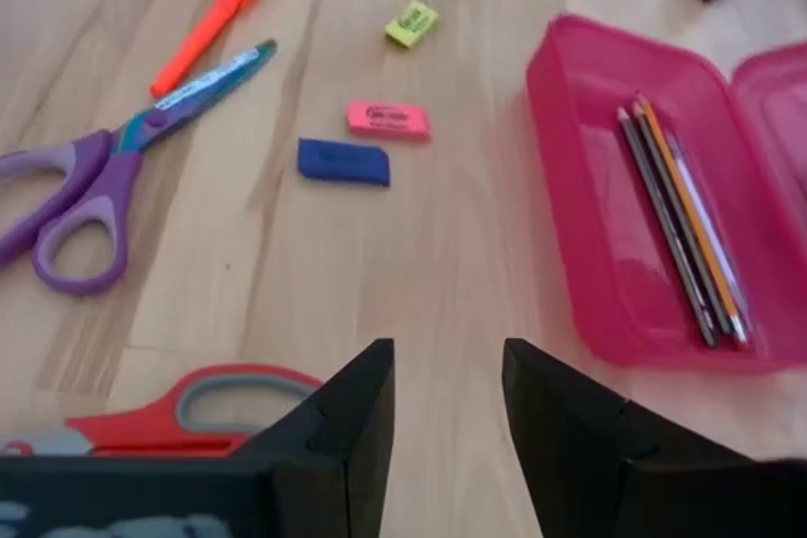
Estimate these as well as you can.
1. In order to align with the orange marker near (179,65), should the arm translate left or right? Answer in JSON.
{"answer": "left"}
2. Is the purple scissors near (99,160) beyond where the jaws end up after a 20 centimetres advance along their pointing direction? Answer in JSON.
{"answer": false}
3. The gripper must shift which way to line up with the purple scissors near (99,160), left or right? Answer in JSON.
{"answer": "left"}
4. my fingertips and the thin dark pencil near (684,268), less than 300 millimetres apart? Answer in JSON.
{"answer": true}
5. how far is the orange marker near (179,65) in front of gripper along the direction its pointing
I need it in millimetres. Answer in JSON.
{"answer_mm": 187}
